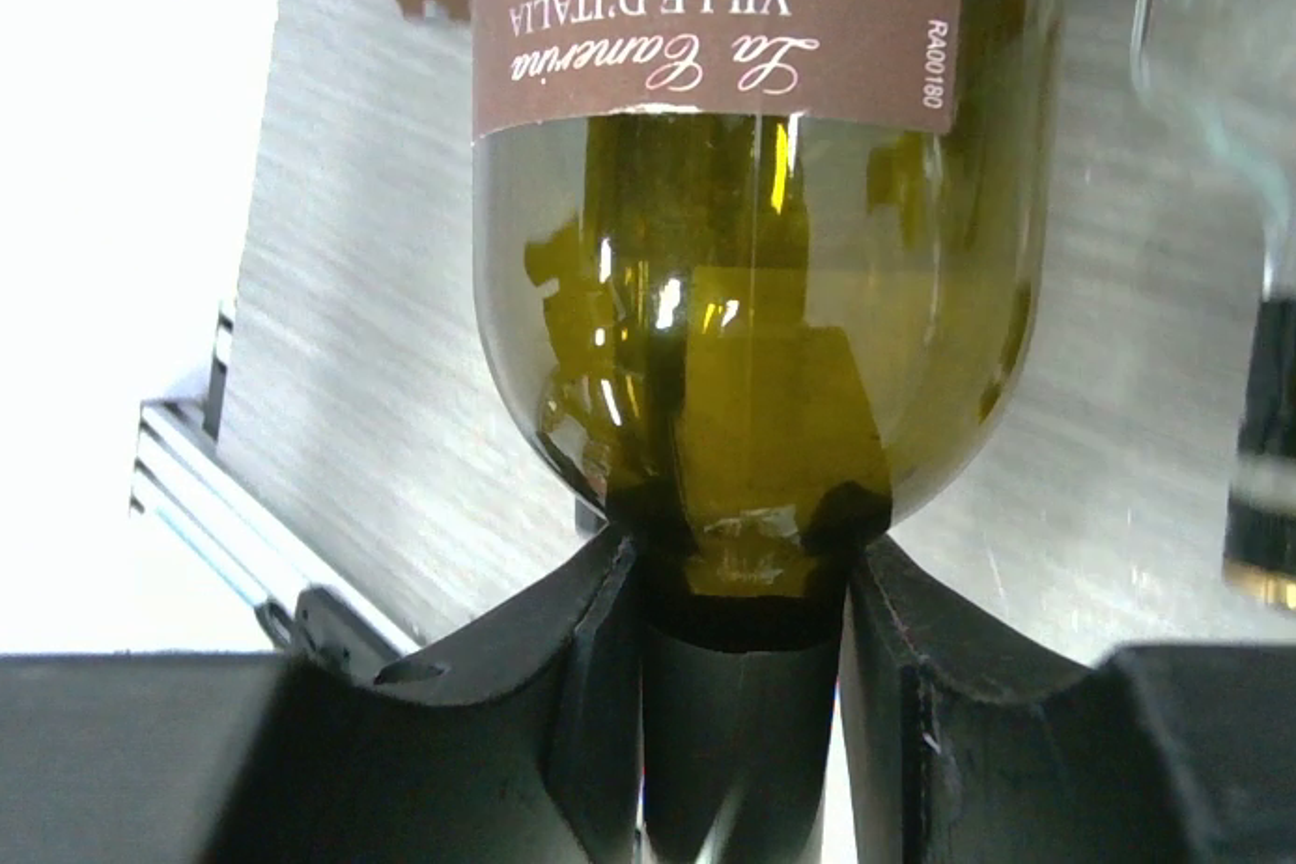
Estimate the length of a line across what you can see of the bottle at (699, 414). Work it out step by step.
Actual size: about 6.3 cm
Opposite edges: (512, 414), (996, 414)
Size in the image = 996 - 512 = 484 px
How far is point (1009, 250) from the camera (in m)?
0.10
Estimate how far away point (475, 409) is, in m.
0.37
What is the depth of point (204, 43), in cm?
46.1
